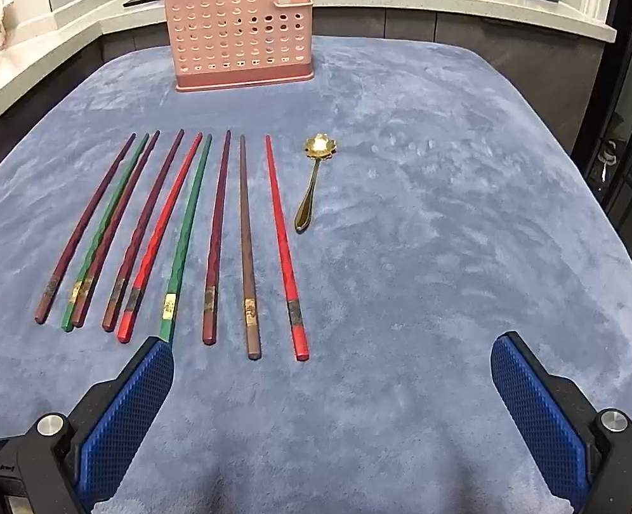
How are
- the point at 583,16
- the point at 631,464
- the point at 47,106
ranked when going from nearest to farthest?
the point at 631,464
the point at 47,106
the point at 583,16

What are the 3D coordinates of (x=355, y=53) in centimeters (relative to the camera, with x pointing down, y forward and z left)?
(-31.4, 54.9, -5.8)

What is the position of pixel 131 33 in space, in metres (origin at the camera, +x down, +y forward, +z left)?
(-0.517, 0.745, 0.445)

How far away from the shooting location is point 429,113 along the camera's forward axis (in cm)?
41.1

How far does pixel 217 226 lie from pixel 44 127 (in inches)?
14.89

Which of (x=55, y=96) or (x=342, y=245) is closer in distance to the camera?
(x=342, y=245)

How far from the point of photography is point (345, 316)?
23.9 centimetres

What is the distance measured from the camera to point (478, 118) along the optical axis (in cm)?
40.6

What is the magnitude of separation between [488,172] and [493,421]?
23.4 centimetres

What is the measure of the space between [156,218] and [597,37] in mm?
1096

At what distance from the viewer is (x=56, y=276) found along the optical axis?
0.26 metres

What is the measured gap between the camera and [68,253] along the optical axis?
270 mm

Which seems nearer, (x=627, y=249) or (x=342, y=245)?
(x=342, y=245)

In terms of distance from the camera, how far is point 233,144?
0.37 meters

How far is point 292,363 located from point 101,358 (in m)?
0.12

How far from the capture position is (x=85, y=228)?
29.2 centimetres

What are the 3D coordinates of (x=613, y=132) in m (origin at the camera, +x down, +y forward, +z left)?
(-0.368, 0.910, -0.916)

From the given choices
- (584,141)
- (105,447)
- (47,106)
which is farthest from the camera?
(584,141)

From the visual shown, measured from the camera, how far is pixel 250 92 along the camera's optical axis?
1.490ft

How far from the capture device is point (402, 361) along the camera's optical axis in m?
0.22

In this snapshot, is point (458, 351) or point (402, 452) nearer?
point (402, 452)

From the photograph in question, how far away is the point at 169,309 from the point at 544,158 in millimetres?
378

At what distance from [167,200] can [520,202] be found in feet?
0.99
